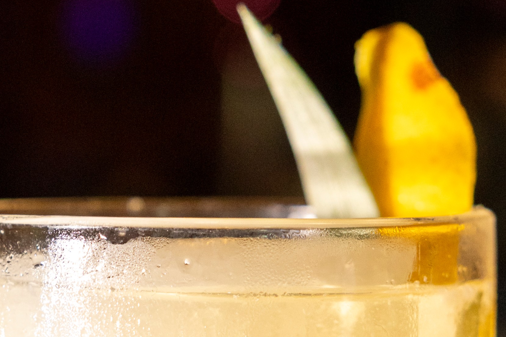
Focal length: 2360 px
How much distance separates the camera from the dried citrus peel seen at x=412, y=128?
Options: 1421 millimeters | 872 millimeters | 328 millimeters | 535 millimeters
328 millimeters

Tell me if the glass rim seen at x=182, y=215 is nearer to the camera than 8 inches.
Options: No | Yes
No

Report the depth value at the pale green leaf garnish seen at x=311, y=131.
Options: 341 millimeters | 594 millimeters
341 millimeters

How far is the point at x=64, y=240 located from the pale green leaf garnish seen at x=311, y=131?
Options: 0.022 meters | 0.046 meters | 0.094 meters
0.046 meters

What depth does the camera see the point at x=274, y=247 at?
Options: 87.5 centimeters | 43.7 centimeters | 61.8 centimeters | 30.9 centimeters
30.9 centimeters

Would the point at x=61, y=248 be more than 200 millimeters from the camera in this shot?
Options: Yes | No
Yes

